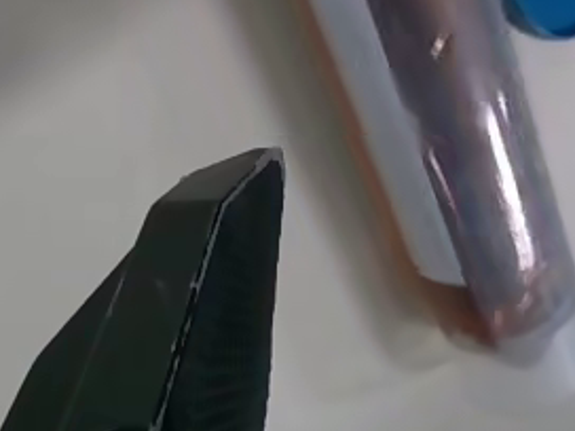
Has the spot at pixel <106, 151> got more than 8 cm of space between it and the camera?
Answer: Yes
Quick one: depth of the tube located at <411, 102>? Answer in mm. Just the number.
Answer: 129
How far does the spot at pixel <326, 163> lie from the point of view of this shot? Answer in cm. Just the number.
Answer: 14.9
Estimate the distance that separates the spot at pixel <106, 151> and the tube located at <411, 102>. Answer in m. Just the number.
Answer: 0.047
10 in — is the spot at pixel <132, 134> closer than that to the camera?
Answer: Yes
